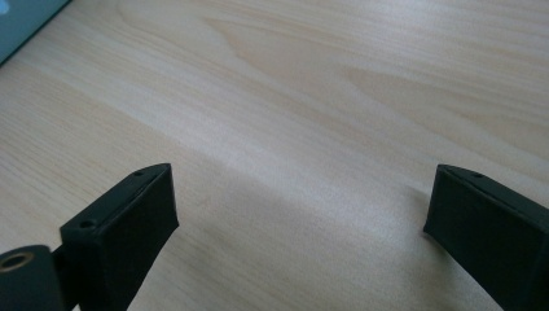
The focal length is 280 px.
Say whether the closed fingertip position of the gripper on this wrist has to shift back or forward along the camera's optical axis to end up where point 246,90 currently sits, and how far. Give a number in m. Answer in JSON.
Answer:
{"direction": "forward", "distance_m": 0.022}

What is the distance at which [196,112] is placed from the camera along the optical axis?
5.24 inches

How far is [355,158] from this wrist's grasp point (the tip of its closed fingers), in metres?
0.025

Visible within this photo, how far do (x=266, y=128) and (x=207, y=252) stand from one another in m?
0.056

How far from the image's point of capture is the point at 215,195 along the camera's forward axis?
0.377ft

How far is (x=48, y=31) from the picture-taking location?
0.172 metres

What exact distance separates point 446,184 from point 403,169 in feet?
0.106

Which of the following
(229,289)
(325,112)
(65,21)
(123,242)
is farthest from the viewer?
(65,21)

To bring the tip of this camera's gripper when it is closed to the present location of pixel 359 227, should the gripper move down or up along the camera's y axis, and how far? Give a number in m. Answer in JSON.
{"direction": "down", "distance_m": 0.020}

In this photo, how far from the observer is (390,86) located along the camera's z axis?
12.5 centimetres

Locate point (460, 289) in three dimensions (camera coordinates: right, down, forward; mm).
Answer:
(61, 44, 91)

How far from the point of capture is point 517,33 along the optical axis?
0.128 meters

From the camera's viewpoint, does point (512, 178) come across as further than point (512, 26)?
No

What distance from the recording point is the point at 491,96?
0.383 ft

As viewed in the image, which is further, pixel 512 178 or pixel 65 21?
pixel 65 21

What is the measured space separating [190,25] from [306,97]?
0.083 meters

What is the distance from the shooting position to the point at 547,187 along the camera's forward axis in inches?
3.93

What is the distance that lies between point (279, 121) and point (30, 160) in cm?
12.1

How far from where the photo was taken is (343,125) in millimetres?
120

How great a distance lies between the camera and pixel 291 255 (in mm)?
102

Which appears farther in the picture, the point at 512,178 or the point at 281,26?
the point at 281,26

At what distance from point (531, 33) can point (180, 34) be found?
17.1cm

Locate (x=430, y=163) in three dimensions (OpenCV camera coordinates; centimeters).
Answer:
(6.1, 0.3, 10.9)

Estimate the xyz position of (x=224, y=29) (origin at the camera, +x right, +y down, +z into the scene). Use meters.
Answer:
(-0.027, -0.069, 0.153)

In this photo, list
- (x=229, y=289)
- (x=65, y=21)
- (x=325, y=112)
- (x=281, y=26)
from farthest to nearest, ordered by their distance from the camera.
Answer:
(x=65, y=21) > (x=281, y=26) > (x=325, y=112) > (x=229, y=289)

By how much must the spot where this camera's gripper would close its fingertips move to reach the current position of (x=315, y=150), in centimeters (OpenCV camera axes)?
(0.8, -0.8, 0.5)

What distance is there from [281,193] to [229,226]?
2.4 cm
